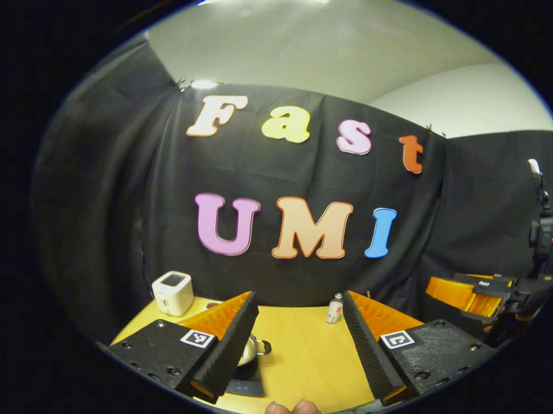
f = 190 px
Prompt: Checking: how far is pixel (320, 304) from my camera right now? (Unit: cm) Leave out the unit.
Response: 82.8

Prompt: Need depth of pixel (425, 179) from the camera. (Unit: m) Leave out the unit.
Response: 0.805

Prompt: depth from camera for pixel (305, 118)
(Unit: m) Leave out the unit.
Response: 0.890

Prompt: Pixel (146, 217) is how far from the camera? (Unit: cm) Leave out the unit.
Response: 77.4

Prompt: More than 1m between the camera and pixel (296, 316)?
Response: No

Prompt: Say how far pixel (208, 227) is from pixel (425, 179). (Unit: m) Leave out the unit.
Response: 1.209

